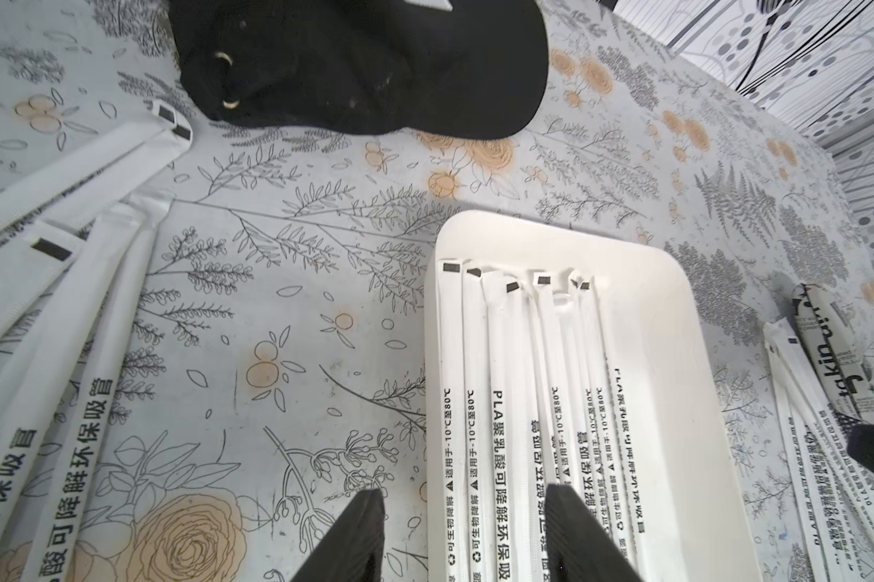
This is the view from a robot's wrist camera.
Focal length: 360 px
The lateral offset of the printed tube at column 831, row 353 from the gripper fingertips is 34.9 centimetres to the right.
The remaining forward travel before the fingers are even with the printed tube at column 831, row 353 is 21.4 centimetres.
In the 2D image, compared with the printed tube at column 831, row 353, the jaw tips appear lower.
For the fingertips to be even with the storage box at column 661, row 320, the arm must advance 15.7 centimetres.
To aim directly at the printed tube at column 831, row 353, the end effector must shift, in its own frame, down.
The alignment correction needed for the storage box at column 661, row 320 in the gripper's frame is 14.3 centimetres to the right and 3.9 centimetres down.
